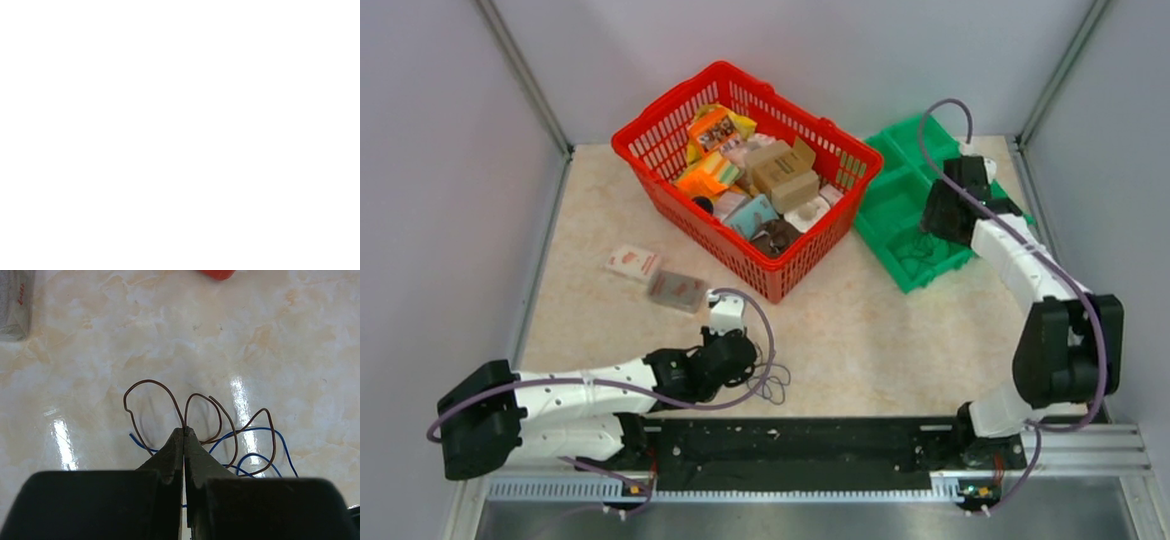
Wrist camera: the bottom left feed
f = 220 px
> How far apart, point to point, are the surface at (27, 400) and the surface at (60, 458)?
5 cm
> Let me know the depth of the surface at (27, 400).
18 cm
> From where this photo was taken, how far away is the surface at (326, 428)?
20 cm
> Tell me how far into the scene the surface at (60, 458) sits, measured from the camera.
18 cm
